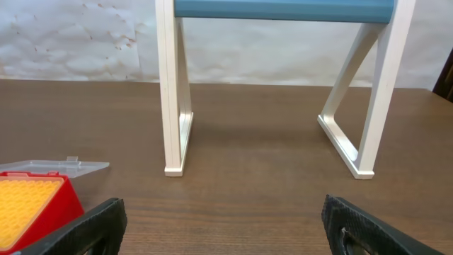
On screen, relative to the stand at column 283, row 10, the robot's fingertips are lower.
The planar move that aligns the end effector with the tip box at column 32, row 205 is 19.8cm left and 10.6cm down.
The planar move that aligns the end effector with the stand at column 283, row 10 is 6.5cm right and 6.7cm up.
